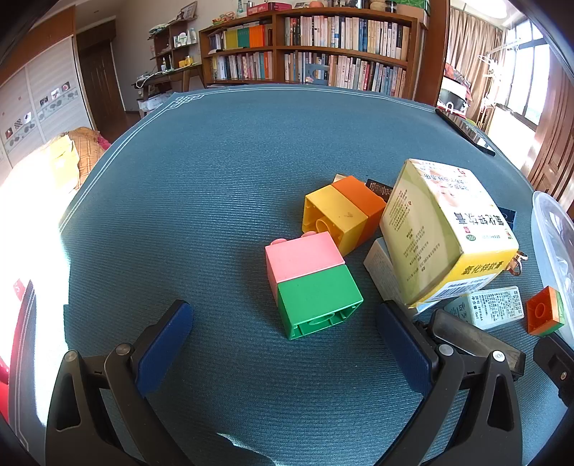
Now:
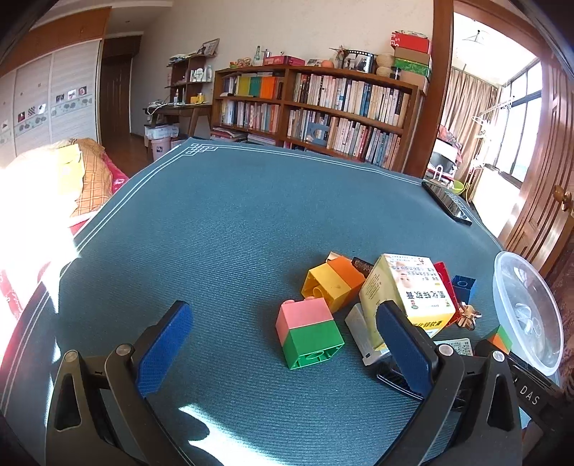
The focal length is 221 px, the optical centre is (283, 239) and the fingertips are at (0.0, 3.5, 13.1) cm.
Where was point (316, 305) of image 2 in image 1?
[319, 243]
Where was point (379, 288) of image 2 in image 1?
[409, 212]
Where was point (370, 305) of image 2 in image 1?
[396, 240]
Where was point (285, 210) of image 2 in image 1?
[278, 138]
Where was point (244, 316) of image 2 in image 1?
[226, 269]
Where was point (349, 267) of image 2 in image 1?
[363, 189]
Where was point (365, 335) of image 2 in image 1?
[394, 285]
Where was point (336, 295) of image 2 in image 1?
[346, 227]
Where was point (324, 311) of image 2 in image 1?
[330, 252]
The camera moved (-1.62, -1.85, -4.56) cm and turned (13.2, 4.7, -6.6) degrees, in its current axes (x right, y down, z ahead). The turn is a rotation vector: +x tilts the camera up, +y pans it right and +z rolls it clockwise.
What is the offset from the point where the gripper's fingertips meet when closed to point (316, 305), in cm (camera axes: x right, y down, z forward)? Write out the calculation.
Same point in image 1: (319, 243)
Lens distortion: too large to triangulate
Estimated depth ≈ 14.3 cm
Right of the camera ≈ 2.3 cm
Down from the camera ≈ 4.4 cm
From the fingertips = (right, down, depth) - fingertips = (2.3, 4.4, 14.3) - (0.0, 3.5, 13.1) = (2.3, 0.9, 1.2) cm
If I closed now, would that point be between the fingertips? maybe
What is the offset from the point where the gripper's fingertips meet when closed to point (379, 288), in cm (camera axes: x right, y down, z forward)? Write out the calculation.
Same point in image 1: (409, 212)
Lens distortion: too large to triangulate
Estimated depth ≈ 13.3 cm
Right of the camera ≈ 6.3 cm
Down from the camera ≈ 3.3 cm
From the fingertips = (right, down, depth) - fingertips = (6.3, 3.3, 13.3) - (0.0, 3.5, 13.1) = (6.3, -0.2, 0.2) cm
If I closed now, would that point be between the fingertips? no
